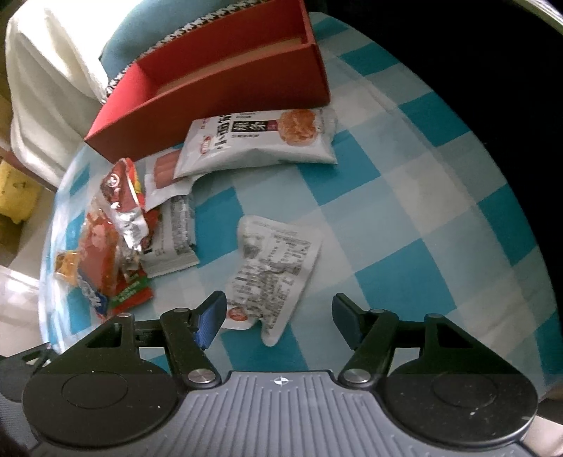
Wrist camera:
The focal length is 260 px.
Q1. Roughly how long would you say the white packet @ (280,252) is (cm)?
A1. Approximately 7.2 centimeters.

Q2. At what distance from the camera does the white packet @ (280,252) appear (cm)?
A2. Approximately 18.8 centimeters.

